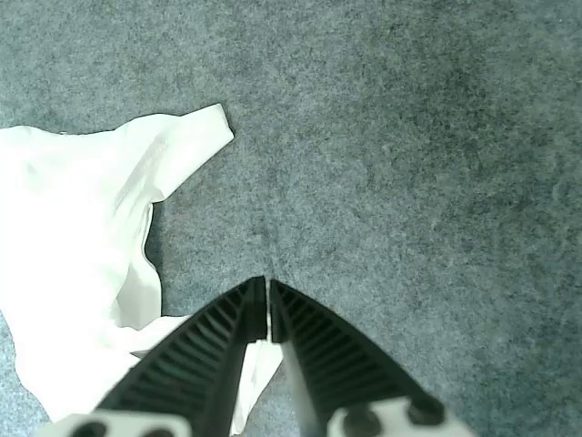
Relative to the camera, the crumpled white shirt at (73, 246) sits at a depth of 279 mm.
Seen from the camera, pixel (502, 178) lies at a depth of 251 mm.
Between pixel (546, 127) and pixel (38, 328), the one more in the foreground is pixel (546, 127).
